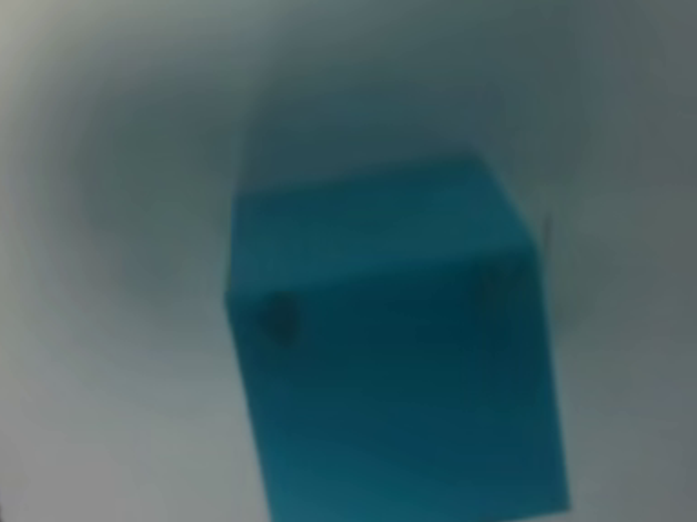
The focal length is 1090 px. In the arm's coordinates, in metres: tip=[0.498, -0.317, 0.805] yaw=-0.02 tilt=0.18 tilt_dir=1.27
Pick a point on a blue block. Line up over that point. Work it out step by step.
Blue block: at (386, 310)
Where the gripper would land: (372, 359)
Gap right in the image ~ 0.002 m
Gap up in the image ~ 0.007 m
Image right, in the arm's axes = (cos(yaw), sin(yaw)) = (cos(-0.02), sin(-0.02)) = (1.000, -0.020)
Image up, in the arm's axes = (-sin(yaw), cos(yaw)) = (0.020, 1.000)
Move = gap right * image right + gap up * image up = 0.002 * (1.000, -0.020) + 0.007 * (0.020, 1.000) = (0.002, 0.007) m
New position = tip + move = (0.498, -0.317) + (0.002, 0.007) = (0.500, -0.310) m
Distance to move = sqrt(0.002**2 + 0.007**2) = 0.007 m
Lined up before the move (within 0.02 m)? 0.007 < 0.02, so yes
